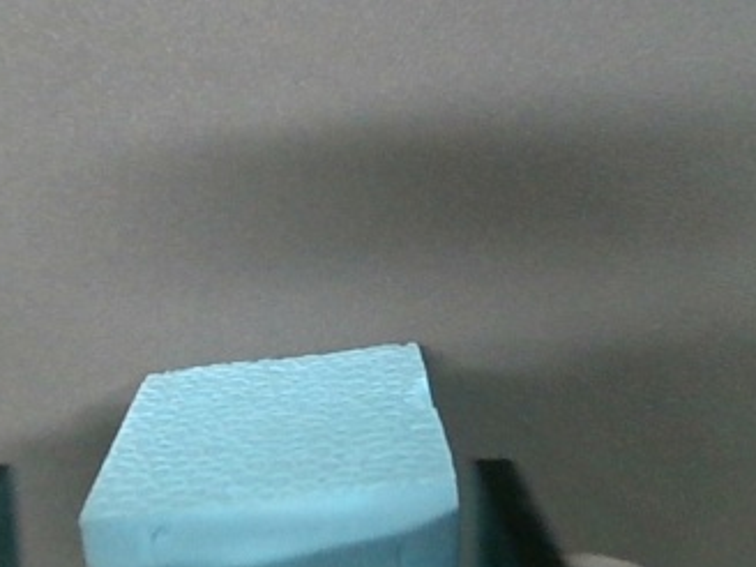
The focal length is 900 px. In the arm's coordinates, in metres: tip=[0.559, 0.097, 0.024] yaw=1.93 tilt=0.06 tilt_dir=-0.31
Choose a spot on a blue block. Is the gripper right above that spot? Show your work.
Blue block: pixel (275, 531)
Spot straight below the gripper: (246, 529)
Offset right in the image ≈ 0.008 m
Offset up in the image ≈ 0.017 m
Image right, in the arm's axes = (cos(yaw), sin(yaw)) = (cos(1.93), sin(1.93)) = (-0.352, 0.936)
Image up, in the arm's axes = (-sin(yaw), cos(yaw)) = (-0.936, -0.352)
Move = offset right · image right + offset up · image up = 0.008 · (-0.352, 0.936) + 0.017 · (-0.936, -0.352) = (-0.019, 0.002) m
New position = tip + move = (0.559, 0.097) + (-0.019, 0.002) = (0.540, 0.099) m
Length of the move = √((-0.019)² + 0.002²) = 0.019 m
Lined up (within 0.02 m)? 0.019 < 0.02, so yes
